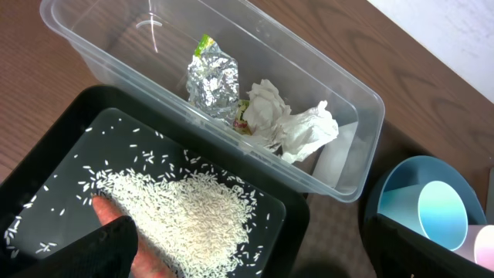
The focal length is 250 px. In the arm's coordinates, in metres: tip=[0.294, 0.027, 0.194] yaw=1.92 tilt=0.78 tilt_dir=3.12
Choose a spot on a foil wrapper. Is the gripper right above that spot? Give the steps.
Foil wrapper: at (212, 77)
Going straight down, the gripper lands at: (186, 213)
Offset right in the picture ≈ 0.015 m
Offset up in the picture ≈ 0.150 m
Picture right, in the arm's axes = (cos(yaw), sin(yaw)) = (cos(1.92), sin(1.92)) = (-0.342, 0.940)
Picture up, in the arm's axes = (-sin(yaw), cos(yaw)) = (-0.940, -0.342)
Move = offset right × picture right + offset up × picture up = 0.015 × (-0.342, 0.940) + 0.150 × (-0.940, -0.342) = (-0.146, -0.037) m
Goal = tip + move = (0.294, 0.027) + (-0.146, -0.037) = (0.148, -0.010) m
Distance to move = √((-0.146)² + (-0.037)²) = 0.151 m
Lined up (within 0.02 m)? 0.151 ≥ 0.02, so no
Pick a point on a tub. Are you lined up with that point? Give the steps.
Tub: at (363, 139)
Going straight down, the gripper lands at: (186, 213)
Offset right in the picture ≈ 0.180 m
Offset up in the picture ≈ 0.081 m
Picture right, in the arm's axes = (cos(yaw), sin(yaw)) = (cos(1.92), sin(1.92)) = (-0.342, 0.940)
Picture up, in the arm's axes = (-sin(yaw), cos(yaw)) = (-0.940, -0.342)
Move = offset right × picture right + offset up × picture up = 0.180 × (-0.342, 0.940) + 0.081 × (-0.940, -0.342) = (-0.138, 0.141) m
Goal = tip + move = (0.294, 0.027) + (-0.138, 0.141) = (0.156, 0.168) m
Distance to move = √((-0.138)² + 0.141²) = 0.197 m
Lined up (within 0.02 m)? 0.197 ≥ 0.02, so no
